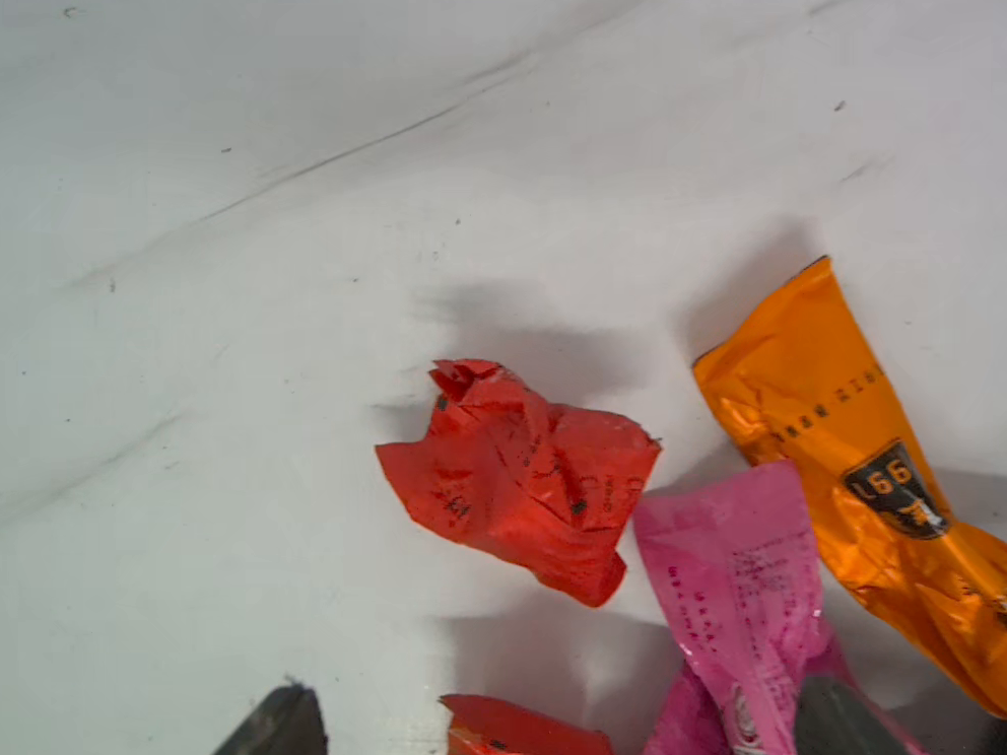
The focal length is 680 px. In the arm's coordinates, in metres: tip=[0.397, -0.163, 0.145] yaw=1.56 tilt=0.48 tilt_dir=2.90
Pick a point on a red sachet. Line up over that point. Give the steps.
Red sachet: pixel (522, 478)
Where the gripper would land: (483, 520)
Error right in the image ≈ 0.010 m
Error up in the image ≈ 0.011 m
Image right, in the arm's axes = (cos(yaw), sin(yaw)) = (cos(1.56), sin(1.56)) = (0.011, 1.000)
Image up, in the arm's axes = (-sin(yaw), cos(yaw)) = (-1.000, 0.011)
Move = error right * image right + error up * image up = 0.010 * (0.011, 1.000) + 0.011 * (-1.000, 0.011) = (-0.011, 0.010) m
Target = tip + move = (0.397, -0.163) + (-0.011, 0.010) = (0.386, -0.153) m
Length of the move = sqrt((-0.011)^2 + 0.010^2) = 0.015 m
Already lined up (within 0.02 m)? 0.015 < 0.02, so yes
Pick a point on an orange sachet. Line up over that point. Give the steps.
Orange sachet: pixel (800, 393)
Where the gripper would land: (483, 520)
Error right in the image ≈ 0.095 m
Error up in the image ≈ 0.028 m
Image right, in the arm's axes = (cos(yaw), sin(yaw)) = (cos(1.56), sin(1.56)) = (0.011, 1.000)
Image up, in the arm's axes = (-sin(yaw), cos(yaw)) = (-1.000, 0.011)
Move = error right * image right + error up * image up = 0.095 * (0.011, 1.000) + 0.028 * (-1.000, 0.011) = (-0.027, 0.095) m
Target = tip + move = (0.397, -0.163) + (-0.027, 0.095) = (0.370, -0.068) m
Length of the move = sqrt((-0.027)^2 + 0.095^2) = 0.099 m
Already lined up (within 0.02 m)? 0.099 >= 0.02, so no
